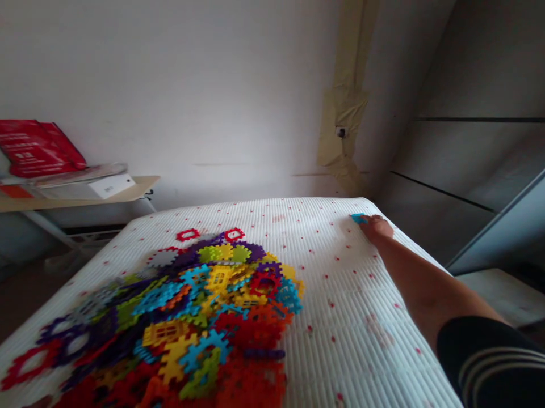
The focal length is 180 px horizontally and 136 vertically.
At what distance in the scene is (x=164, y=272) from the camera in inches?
16.44

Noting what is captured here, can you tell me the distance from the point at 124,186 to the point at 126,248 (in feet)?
2.686

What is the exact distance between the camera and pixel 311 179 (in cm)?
141.1

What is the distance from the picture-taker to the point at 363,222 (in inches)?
20.49

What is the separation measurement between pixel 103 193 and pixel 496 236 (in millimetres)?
1880

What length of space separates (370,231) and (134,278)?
22.13 inches

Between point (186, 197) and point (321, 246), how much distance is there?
1.268 metres

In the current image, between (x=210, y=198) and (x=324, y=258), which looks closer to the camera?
(x=324, y=258)

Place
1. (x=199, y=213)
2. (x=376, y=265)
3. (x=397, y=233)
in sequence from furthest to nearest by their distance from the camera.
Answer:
(x=199, y=213), (x=397, y=233), (x=376, y=265)

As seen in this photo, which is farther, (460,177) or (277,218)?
(460,177)

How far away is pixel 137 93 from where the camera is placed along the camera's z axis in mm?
1150

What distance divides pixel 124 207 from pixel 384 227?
65.64 inches

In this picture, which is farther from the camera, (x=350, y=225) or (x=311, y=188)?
(x=311, y=188)

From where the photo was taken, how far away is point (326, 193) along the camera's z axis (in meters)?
1.473

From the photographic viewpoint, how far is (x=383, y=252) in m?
0.365

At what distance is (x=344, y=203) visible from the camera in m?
0.641

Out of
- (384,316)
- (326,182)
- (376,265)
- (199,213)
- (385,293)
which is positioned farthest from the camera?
(326,182)

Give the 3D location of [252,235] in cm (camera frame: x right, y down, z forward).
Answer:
(-5.5, 12.1, 52.4)

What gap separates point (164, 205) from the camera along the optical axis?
1.393m

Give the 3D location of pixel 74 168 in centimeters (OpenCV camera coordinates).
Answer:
(-110.3, -26.4, 112.4)

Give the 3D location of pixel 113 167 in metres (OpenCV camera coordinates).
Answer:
(-0.916, -0.284, 1.137)

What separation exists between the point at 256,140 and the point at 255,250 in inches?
41.69

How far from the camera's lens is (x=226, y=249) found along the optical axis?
445mm
